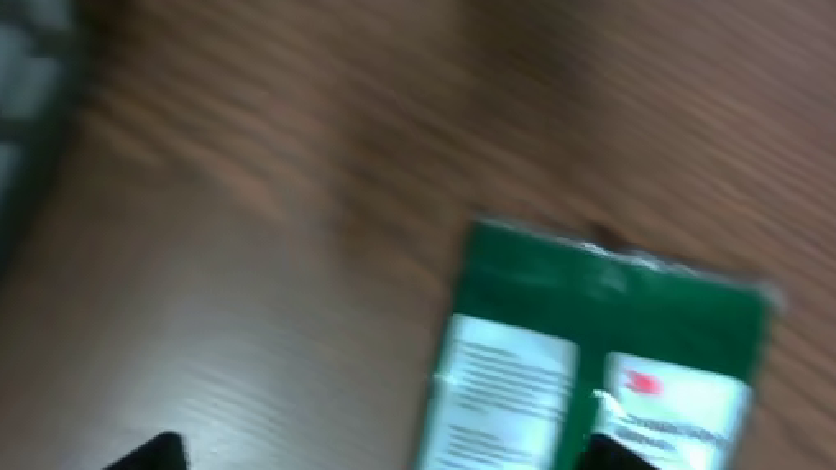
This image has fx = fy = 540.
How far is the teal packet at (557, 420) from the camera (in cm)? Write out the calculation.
Actual span ≈ 13.4 cm
Edge pixels: (430, 388), (728, 463)
Apparent span = sqrt((728 - 430)^2 + (463 - 388)^2) = 307 px
Depth = focal length * actual span / apparent span = 540 * 13.4 / 307 = 23.6 cm
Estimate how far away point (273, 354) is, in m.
0.23
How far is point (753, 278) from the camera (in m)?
0.24
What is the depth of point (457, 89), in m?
0.23
